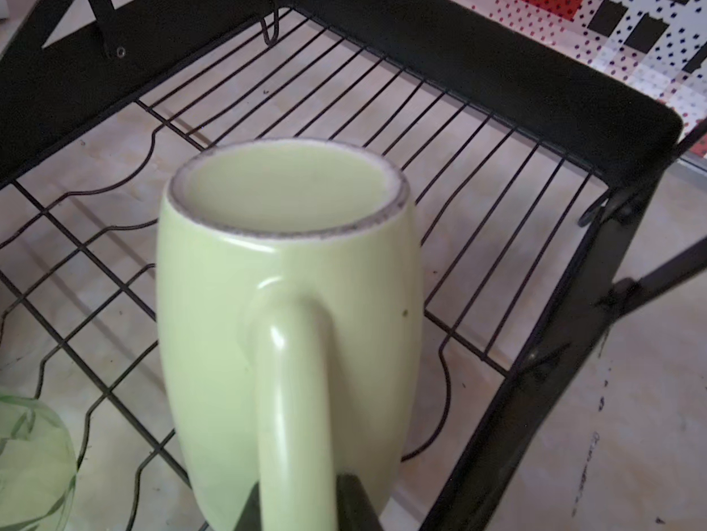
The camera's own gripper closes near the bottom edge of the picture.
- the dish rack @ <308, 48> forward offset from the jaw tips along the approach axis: 12.2 inches.
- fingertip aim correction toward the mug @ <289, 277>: 0.1 inches left, 2.3 inches up.
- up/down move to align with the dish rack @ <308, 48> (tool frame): 4.5 inches up.
